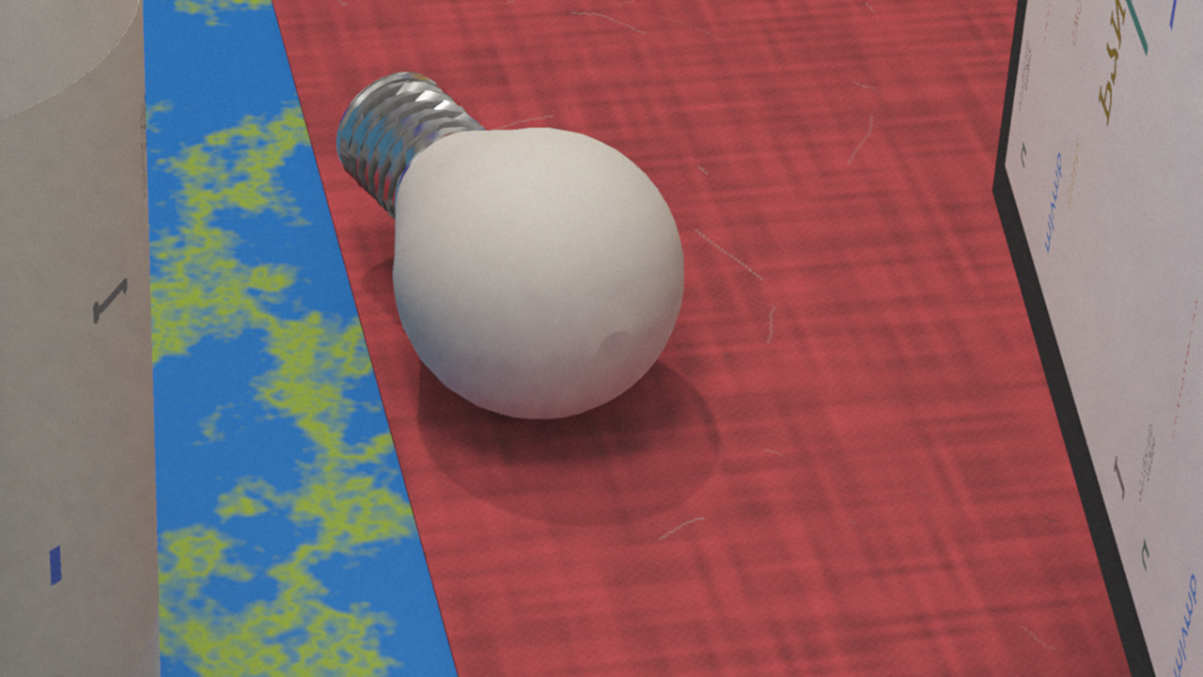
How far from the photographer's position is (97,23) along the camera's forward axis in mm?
511

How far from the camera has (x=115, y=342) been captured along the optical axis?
0.545m

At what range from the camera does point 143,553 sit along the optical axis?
579 millimetres

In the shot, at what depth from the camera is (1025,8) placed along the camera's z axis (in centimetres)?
58.6

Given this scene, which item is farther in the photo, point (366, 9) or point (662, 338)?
point (366, 9)

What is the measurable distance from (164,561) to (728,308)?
0.135 m

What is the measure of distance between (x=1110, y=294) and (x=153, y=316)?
0.855 ft

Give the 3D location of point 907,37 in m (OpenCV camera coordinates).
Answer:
(0.069, -0.068, 0.829)

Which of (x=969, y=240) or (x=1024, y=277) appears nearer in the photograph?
(x=1024, y=277)

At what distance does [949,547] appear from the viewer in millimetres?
682

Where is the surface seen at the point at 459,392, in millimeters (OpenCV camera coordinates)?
(-27, 10, 693)

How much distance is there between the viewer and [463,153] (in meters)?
0.690

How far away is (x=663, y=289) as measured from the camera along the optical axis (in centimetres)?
68.5

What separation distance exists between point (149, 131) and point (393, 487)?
132 mm

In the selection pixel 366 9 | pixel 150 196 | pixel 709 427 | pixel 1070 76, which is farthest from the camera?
pixel 366 9

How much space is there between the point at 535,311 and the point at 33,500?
151 mm

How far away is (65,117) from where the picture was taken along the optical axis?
0.511 m
